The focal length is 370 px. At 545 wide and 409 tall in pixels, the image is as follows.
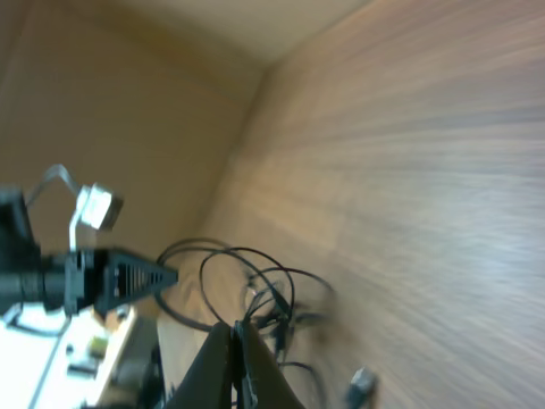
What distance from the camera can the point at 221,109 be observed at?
3.302 feet

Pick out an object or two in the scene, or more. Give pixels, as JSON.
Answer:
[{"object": "cables", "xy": [267, 289]}]

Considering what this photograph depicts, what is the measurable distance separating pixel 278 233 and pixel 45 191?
0.70 meters

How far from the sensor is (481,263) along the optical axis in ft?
0.87

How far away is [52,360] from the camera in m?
2.29

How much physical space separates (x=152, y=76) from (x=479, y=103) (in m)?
0.83

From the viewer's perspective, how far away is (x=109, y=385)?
220.0 cm

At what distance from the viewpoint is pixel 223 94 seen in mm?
1002

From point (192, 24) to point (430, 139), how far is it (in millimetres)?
797

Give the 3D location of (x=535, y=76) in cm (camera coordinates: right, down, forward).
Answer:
(19.0, -9.3, 28.5)

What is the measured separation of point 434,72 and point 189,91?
2.381 ft

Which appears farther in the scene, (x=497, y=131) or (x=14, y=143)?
(x=14, y=143)

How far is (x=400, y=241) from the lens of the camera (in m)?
0.34

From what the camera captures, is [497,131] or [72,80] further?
[72,80]

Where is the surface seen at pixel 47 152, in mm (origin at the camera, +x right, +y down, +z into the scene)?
(-582, -134, 894)

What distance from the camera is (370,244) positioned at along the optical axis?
36.9 cm

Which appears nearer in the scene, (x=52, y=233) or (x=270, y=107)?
(x=270, y=107)

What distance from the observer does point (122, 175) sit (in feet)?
3.12
